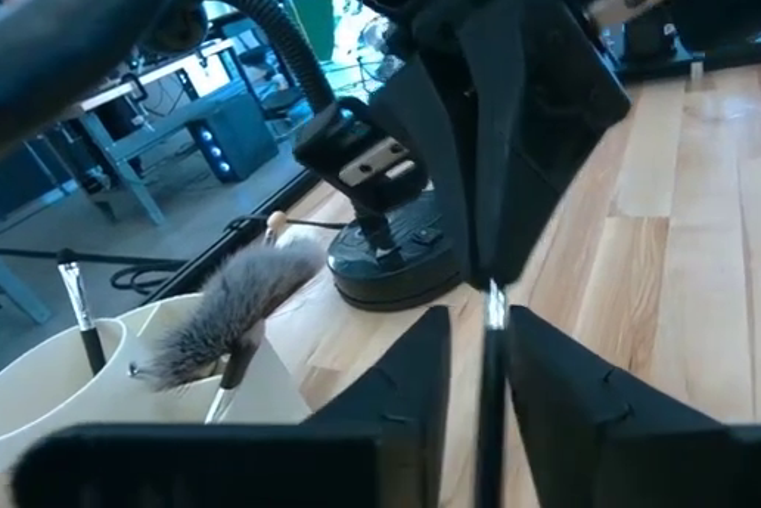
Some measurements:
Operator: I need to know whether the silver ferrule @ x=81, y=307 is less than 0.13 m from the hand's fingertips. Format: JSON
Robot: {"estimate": false}
